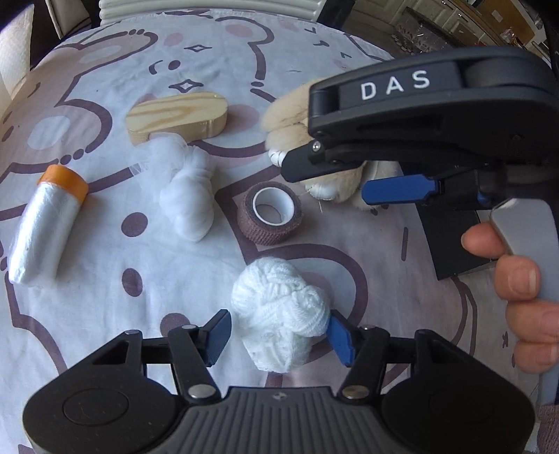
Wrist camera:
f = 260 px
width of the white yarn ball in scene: 56 mm
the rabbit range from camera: 191 mm
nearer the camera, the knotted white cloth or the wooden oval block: the knotted white cloth
